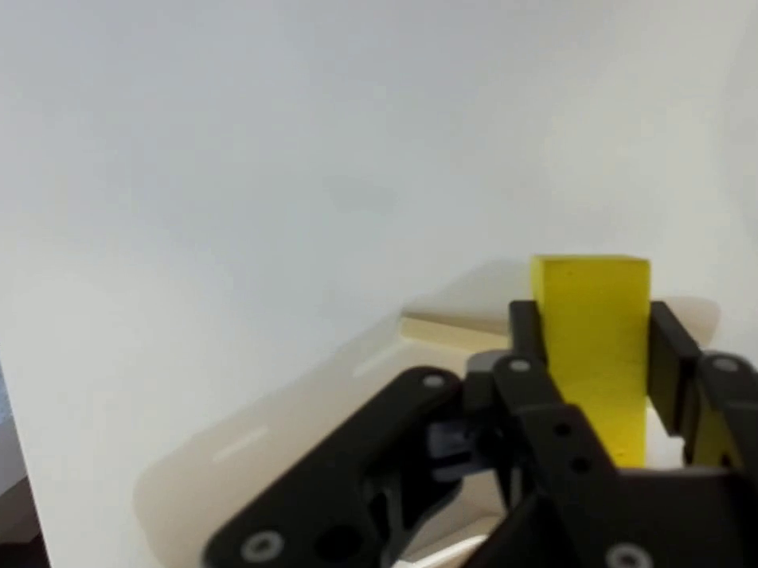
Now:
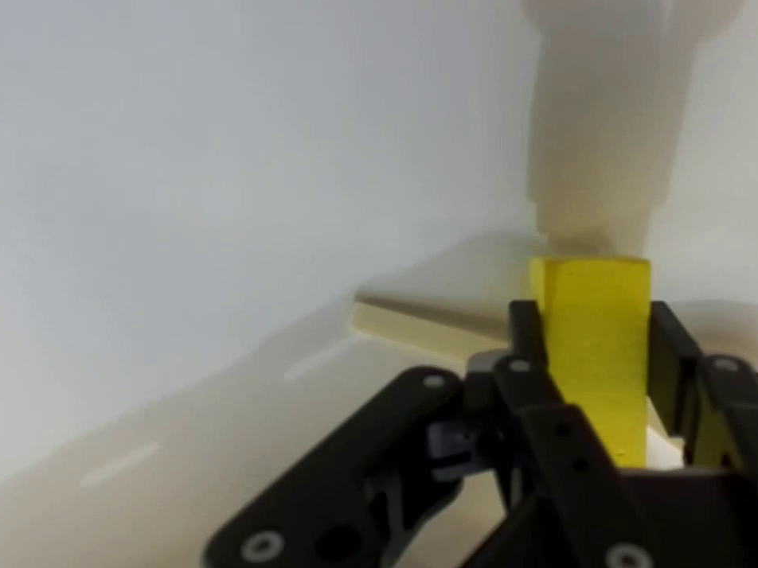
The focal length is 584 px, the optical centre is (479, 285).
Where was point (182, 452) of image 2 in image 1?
[285, 432]
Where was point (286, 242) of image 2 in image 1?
[349, 278]
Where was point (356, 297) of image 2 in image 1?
[402, 313]
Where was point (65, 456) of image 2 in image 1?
[200, 441]
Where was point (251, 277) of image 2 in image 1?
[326, 305]
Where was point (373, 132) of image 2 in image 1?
[407, 196]
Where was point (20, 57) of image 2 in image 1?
[145, 161]
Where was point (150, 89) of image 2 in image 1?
[242, 177]
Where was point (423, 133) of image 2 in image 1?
[444, 193]
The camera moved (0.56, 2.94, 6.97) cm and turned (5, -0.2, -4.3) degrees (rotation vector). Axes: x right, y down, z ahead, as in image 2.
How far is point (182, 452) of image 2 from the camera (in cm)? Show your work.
Match in image 1: (285, 432)
Lens distortion: small
With the camera's turn undone = (285, 432) rotated by (-5, 0.2, 4.3) degrees = (270, 472)
Disparity in x = 270 − 182 = 88 px
Pixels from centre = 270 − 479 = -209 px
Depth = (focal length × move right − pixels from centre × move ahead) ÷ disparity = (584 × 0.56 − (-209) × 6.97) ÷ 88 = (327.04 − (-1456.73)) ÷ 88 = 1783.77 ÷ 88 = 20.3 cm
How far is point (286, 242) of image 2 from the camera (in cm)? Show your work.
Match in image 1: (349, 278)
Lens distortion: small
With the camera's turn undone = (349, 278) rotated by (-5, 0.2, 4.3) degrees = (350, 319)
Disparity in y = 319 − 242 = 77 px
Pixels from centre = 319 − 285 = 34 px
Depth = (focal length × move down − pixels from centre × move ahead) ÷ disparity = (584 × 2.94 − 34 × 6.97) ÷ 77 = (1716.96 − 236.98) ÷ 77 = 1479.98 ÷ 77 = 19.2 cm
